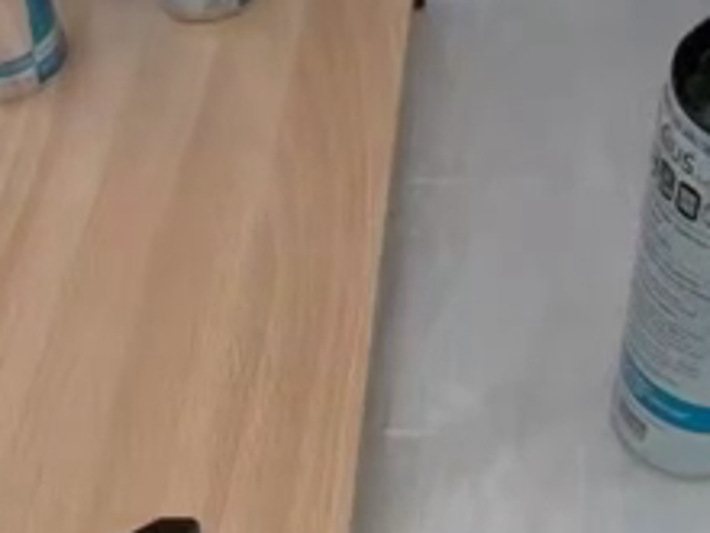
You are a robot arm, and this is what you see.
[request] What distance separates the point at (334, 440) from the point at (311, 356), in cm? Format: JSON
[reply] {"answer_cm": 3.3}
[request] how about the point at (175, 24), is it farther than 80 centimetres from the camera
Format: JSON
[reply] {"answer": false}
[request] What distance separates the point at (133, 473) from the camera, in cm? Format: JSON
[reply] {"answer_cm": 31.5}
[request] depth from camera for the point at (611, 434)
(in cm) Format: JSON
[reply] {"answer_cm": 36.6}
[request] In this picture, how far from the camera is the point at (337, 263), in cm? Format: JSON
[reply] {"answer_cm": 36.6}
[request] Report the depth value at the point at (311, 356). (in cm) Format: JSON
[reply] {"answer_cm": 33.9}
